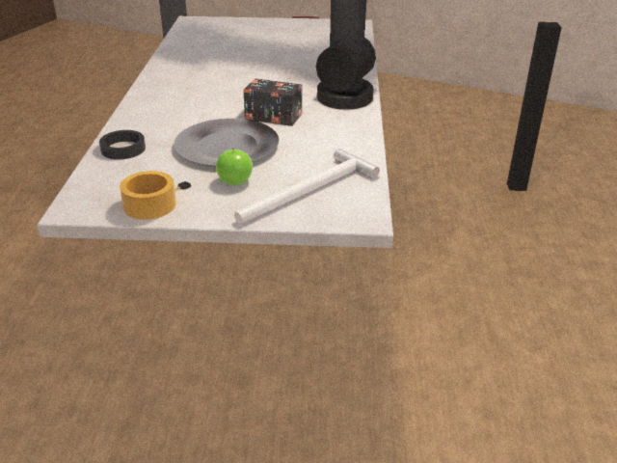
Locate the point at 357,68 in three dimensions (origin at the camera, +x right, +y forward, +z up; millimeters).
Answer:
(116, 1620, 387)

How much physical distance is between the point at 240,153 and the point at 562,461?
1.256 meters

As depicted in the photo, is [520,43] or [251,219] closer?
[251,219]

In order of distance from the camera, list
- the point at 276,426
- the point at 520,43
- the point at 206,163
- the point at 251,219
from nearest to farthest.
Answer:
the point at 251,219, the point at 206,163, the point at 276,426, the point at 520,43

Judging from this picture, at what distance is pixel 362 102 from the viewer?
1.680 meters

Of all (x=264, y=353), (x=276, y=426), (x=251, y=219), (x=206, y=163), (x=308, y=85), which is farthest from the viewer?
(x=264, y=353)

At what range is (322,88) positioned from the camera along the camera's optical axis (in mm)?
1704

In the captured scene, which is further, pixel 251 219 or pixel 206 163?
pixel 206 163

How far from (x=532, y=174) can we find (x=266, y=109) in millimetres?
1965

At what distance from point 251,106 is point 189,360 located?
94.1 centimetres

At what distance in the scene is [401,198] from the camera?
9.862 feet

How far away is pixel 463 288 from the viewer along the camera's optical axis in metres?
2.483

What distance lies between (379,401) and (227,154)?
3.380 ft

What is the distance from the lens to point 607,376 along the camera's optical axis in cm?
212.6

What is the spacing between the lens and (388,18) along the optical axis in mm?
4054

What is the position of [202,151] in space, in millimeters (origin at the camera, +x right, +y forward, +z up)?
(-231, 1485, 174)

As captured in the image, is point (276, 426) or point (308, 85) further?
point (276, 426)

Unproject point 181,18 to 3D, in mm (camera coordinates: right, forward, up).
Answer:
(-427, 2287, 716)

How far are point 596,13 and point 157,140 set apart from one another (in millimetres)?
2909

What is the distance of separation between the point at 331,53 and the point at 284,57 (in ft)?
1.281

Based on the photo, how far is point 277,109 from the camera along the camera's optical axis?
1.590 metres

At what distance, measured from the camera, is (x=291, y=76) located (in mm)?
1861

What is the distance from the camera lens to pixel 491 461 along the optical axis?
6.113 ft
